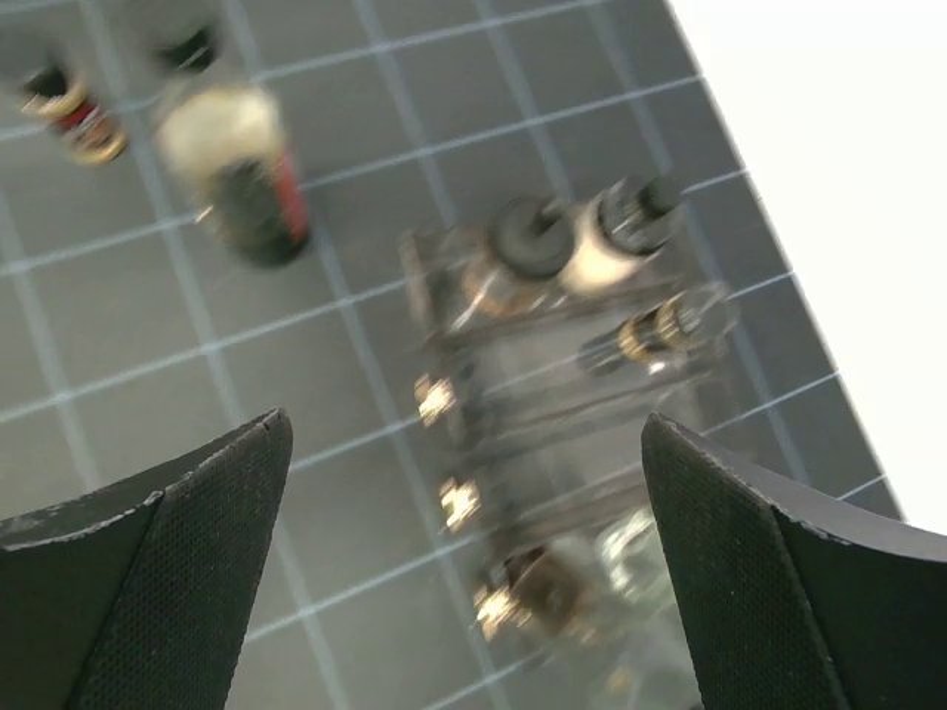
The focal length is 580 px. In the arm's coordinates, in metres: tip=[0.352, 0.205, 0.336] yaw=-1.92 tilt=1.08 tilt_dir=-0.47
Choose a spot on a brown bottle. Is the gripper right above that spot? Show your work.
Brown bottle: pixel (51, 92)
Where the gripper would land: (386, 452)
Offset right in the image: about -0.226 m
Offset up in the image: about 0.223 m
Image right, in the arm's axes = (cos(yaw), sin(yaw)) = (cos(-1.92), sin(-1.92)) = (-0.342, -0.940)
Image up, in the arm's axes = (-sin(yaw), cos(yaw)) = (0.940, -0.342)
Move = offset right * image right + offset up * image up = -0.226 * (-0.342, -0.940) + 0.223 * (0.940, -0.342) = (0.287, 0.136) m
Target = tip + move = (0.352, 0.205) + (0.287, 0.136) = (0.639, 0.341) m
Length of the move = sqrt(0.287^2 + 0.136^2) = 0.318 m
Lined up (within 0.02 m)? 0.318 >= 0.02, so no
